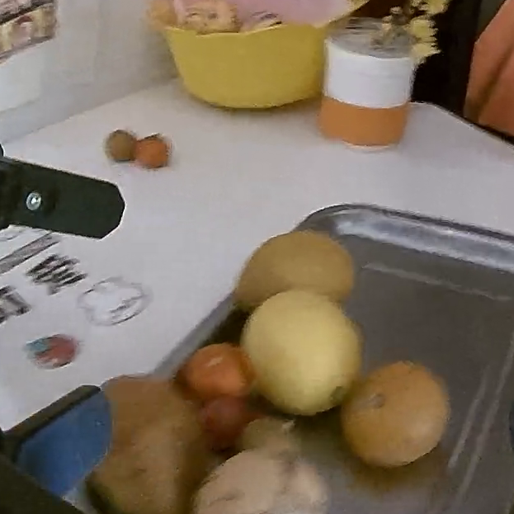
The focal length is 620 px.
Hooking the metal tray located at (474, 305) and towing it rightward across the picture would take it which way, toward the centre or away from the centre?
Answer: away from the centre
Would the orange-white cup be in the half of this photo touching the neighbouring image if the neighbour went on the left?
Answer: no
